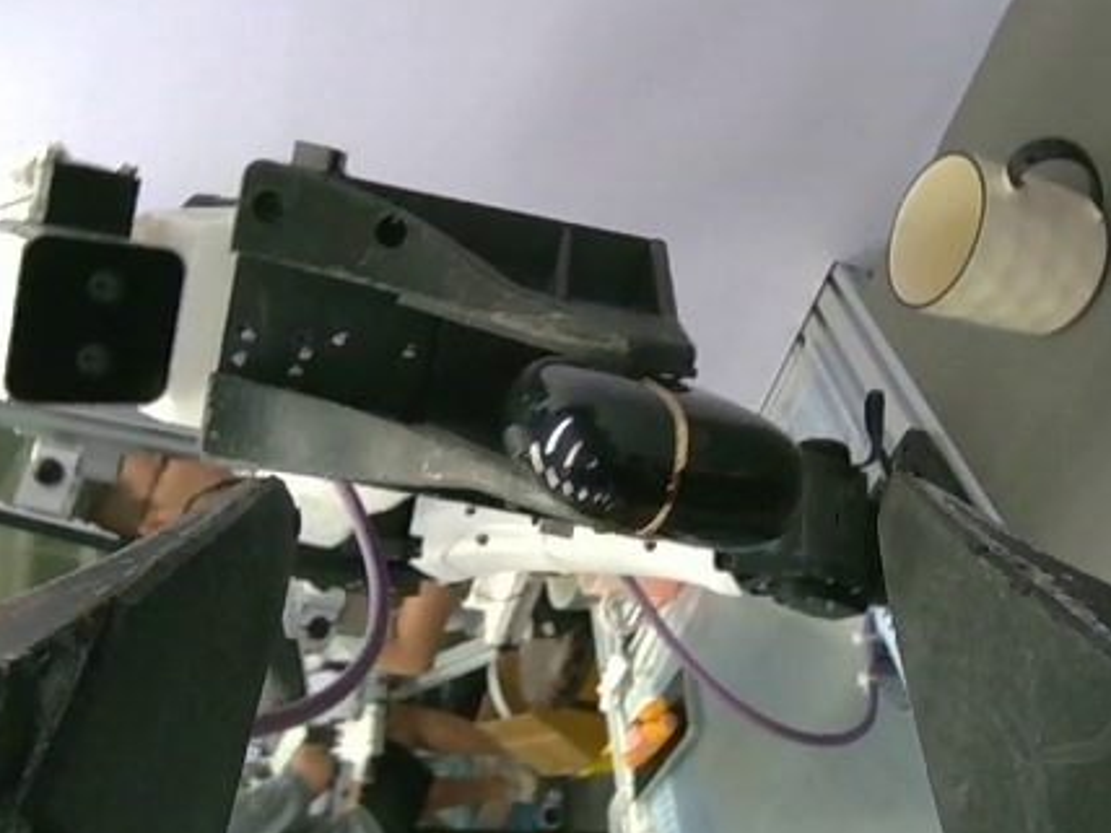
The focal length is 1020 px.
How much jaw opening does the cream mug @ x=1000, y=240 require? (in millimeters) Reply in plain English.
Answer:
Side to side, the width of the cream mug @ x=1000, y=240 is about 116 mm.
What's the distance to the cream mug @ x=1000, y=240 from the camera position? (in millimeters) Reply in plain English.
Answer:
The distance between the lens and the cream mug @ x=1000, y=240 is 519 mm.
